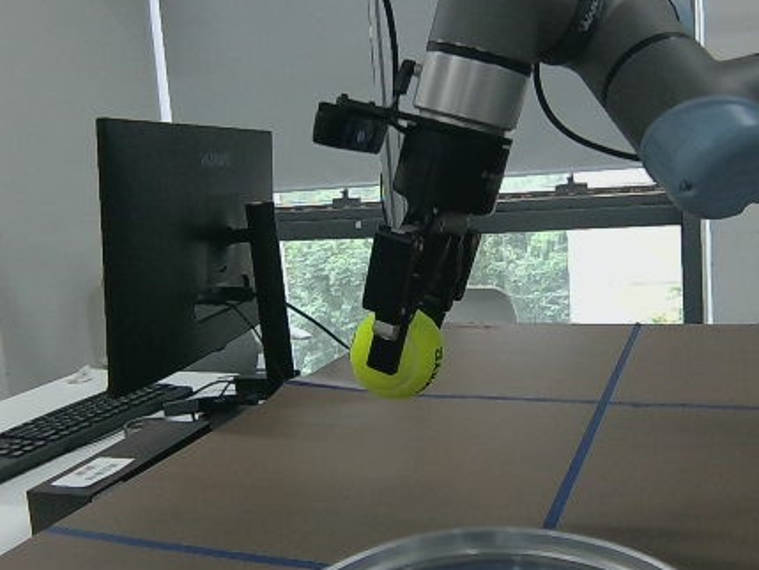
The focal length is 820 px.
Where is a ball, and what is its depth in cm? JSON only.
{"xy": [421, 354], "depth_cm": 58.7}
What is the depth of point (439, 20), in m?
0.538
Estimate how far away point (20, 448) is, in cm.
113.6
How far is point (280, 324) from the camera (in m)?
1.155
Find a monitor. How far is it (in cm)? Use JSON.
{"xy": [190, 243], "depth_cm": 108.0}
